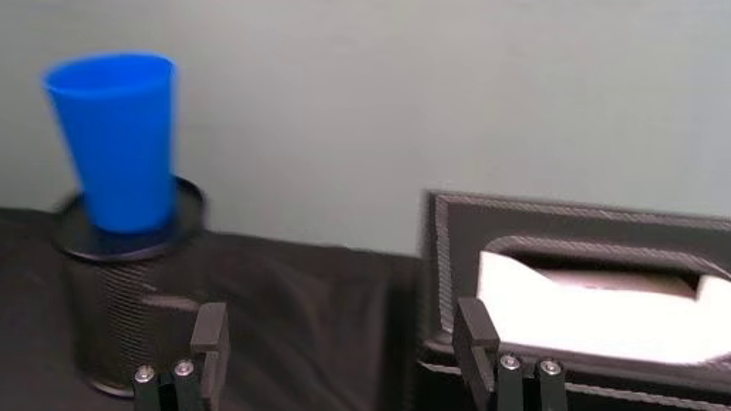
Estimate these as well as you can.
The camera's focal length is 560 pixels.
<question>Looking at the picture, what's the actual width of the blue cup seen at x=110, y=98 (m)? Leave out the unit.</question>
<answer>0.049</answer>
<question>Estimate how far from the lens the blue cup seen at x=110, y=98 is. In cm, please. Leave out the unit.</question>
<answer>25.0</answer>
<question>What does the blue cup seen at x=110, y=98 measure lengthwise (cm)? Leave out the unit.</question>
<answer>9.4</answer>
